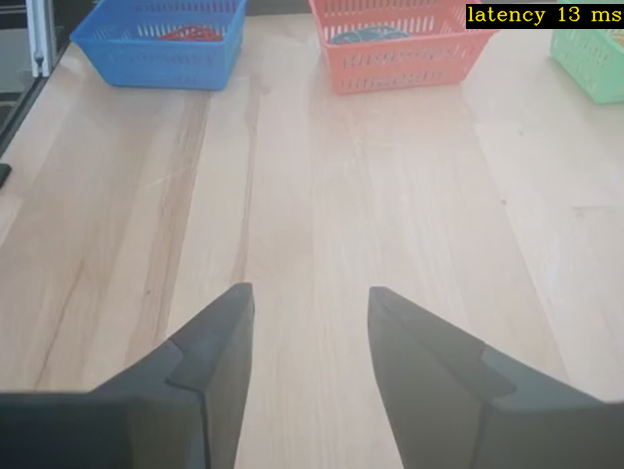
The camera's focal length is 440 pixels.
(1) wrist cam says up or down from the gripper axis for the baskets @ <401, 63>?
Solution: up
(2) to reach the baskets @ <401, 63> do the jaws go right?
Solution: Yes
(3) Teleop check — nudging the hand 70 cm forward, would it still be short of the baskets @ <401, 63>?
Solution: No
